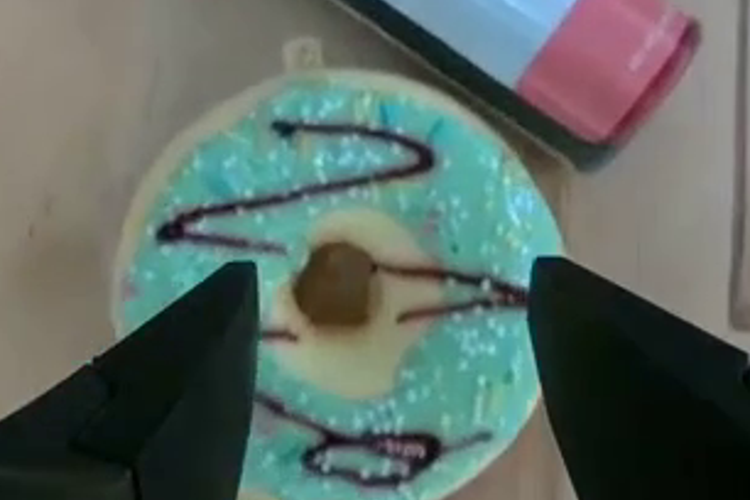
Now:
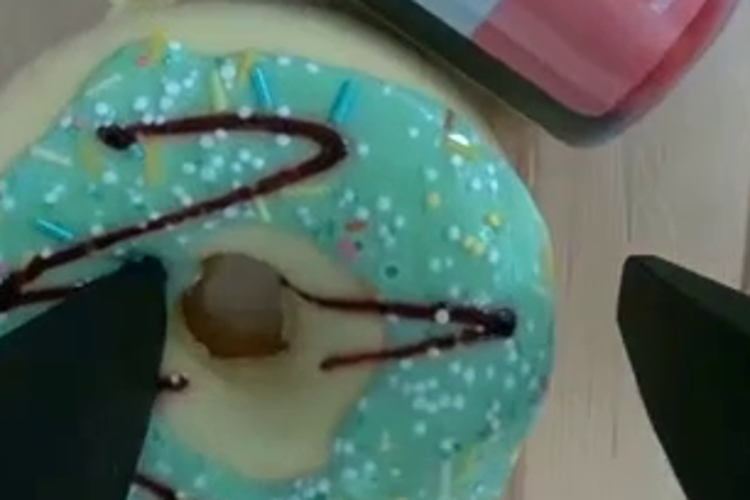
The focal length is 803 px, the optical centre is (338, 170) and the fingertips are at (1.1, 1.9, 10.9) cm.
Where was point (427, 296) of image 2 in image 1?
[477, 269]
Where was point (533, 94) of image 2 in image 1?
[556, 129]
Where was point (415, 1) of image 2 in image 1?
[480, 68]
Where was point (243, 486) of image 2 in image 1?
[333, 401]
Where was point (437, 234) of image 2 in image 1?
[488, 228]
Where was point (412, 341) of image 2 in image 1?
[463, 301]
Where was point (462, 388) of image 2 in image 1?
[494, 339]
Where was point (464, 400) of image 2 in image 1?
[495, 349]
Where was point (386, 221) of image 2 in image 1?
[455, 214]
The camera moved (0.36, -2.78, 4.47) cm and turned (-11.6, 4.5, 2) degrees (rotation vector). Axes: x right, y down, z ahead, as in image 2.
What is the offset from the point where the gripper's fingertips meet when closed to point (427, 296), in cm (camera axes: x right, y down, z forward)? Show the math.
Same point in image 1: (477, 269)
Lens distortion: small
Corrected for the turn = (477, 269) rotated by (11.6, -4.5, -2) degrees = (413, 102)
Parallax in y = 102 - 296 = -194 px
Pixels from centre = 102 - 170 = -68 px
Depth = (focal length × move down - pixels from centre × move ahead) / parallax = (803 × (-2.78) - (-68) × 4.47) / (-194) = (-2232.34 - (-303.96)) / (-194) = -1928.38 / (-194) = 9.9 cm
Right of the camera = (x - centre x) × depth / focal length = (427 - 338) × 9.9 / 803 = 1.1 cm
Down from the camera = (y - centre y) × depth / focal length = (296 - 170) × 9.9 / 803 = 1.6 cm
Offset = (right, down, depth) - fingertips = (1.1, 1.6, 9.9) - (1.1, 1.9, 10.9) = (0.0, -0.3, -1.0) cm
Between the fingers? yes
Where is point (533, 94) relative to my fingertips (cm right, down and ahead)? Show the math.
Same point in image 1: (556, 129)
Lens distortion: small
Corrected for the turn = (556, 129) rotated by (11.6, -4.5, -2) degrees = (491, -42)
Parallax in y = -42 - 94 = -136 px
Pixels from centre = -42 - 170 = -212 px
Depth = (focal length × move down - pixels from centre × move ahead) / parallax = (803 × (-2.78) - (-212) × 4.47) / (-136) = (-2232.34 - (-947.64)) / (-136) = -1284.7 / (-136) = 9.4 cm
Right of the camera = (x - centre x) × depth / focal length = (533 - 338) × 9.4 / 803 = 2.3 cm
Down from the camera = (y - centre y) × depth / focal length = (94 - 170) × 9.4 / 803 = -0.9 cm
Offset = (right, down, depth) - fingertips = (2.3, -0.9, 9.4) - (1.1, 1.9, 10.9) = (1.2, -2.8, -1.5) cm
Between the fingers? no
